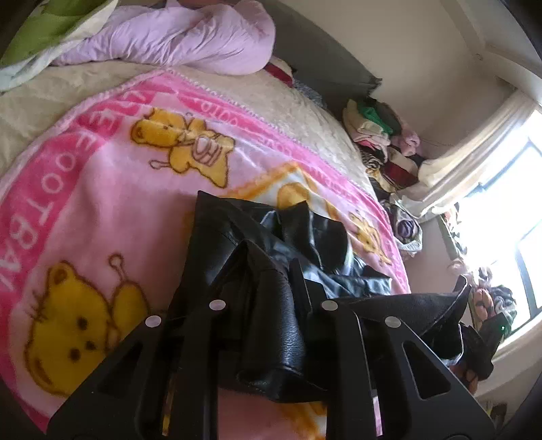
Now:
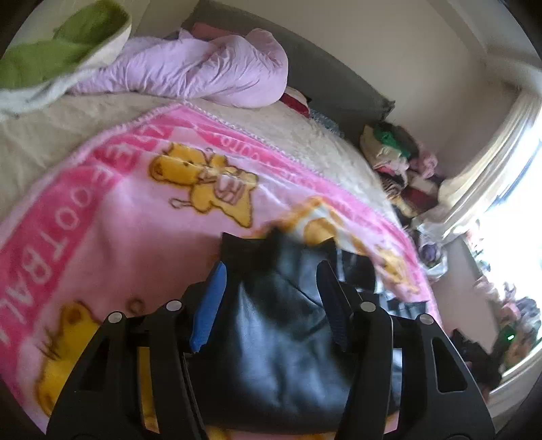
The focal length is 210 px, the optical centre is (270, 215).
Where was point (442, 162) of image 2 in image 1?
[425, 143]
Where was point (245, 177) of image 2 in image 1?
[222, 141]
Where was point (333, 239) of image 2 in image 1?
[305, 202]
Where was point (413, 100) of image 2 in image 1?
[401, 80]
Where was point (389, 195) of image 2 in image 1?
[368, 168]
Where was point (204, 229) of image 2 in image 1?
[181, 189]
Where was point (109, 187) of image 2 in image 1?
[93, 151]
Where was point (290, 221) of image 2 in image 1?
[264, 183]
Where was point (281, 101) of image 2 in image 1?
[265, 69]
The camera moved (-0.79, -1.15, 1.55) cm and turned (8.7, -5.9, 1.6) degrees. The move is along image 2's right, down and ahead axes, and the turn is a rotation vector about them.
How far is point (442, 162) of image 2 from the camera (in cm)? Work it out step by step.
Match in image 1: (425, 143)
Lens distortion: too large to triangulate
Depth ≈ 170.0 cm
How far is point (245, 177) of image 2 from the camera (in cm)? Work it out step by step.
Match in image 1: (222, 141)
Lens distortion: too large to triangulate
Depth ≈ 43.1 cm
